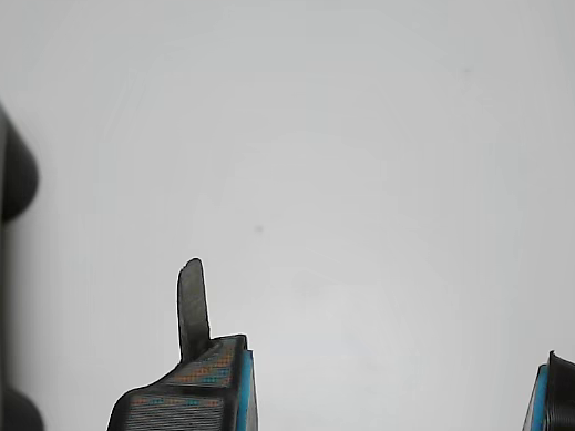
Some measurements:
the spot at pixel (149, 41) camera range (centimetres) = 36.0
the spot at pixel (382, 284) camera range (centimetres) = 29.9
distance from camera to the spot at pixel (332, 324) (centimetres) = 29.4
depth to the spot at pixel (185, 94) (centimetres) = 34.4
measured depth of the spot at pixel (376, 156) (centimetres) = 32.4
